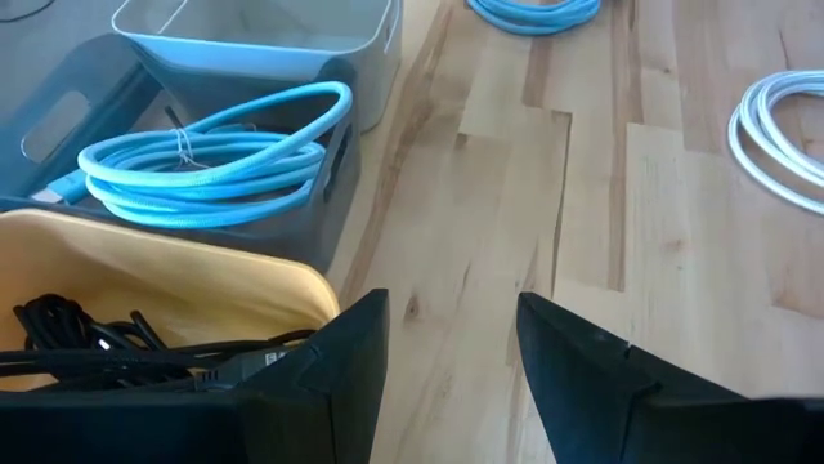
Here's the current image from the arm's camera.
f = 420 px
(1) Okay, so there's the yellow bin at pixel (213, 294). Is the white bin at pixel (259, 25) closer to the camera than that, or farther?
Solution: farther
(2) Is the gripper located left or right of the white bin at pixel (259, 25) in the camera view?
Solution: right
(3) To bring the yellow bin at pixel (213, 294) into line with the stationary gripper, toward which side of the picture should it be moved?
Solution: right
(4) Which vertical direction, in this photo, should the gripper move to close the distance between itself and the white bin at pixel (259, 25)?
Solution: up
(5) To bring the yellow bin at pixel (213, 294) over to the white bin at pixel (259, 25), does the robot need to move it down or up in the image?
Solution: up
